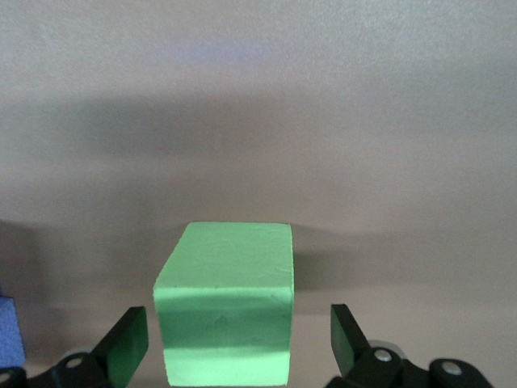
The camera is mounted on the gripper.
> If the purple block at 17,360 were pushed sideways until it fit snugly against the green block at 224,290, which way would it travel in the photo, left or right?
Right
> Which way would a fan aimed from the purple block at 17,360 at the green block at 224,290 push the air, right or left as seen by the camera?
Right
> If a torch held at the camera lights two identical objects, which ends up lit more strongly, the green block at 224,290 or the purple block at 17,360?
The green block
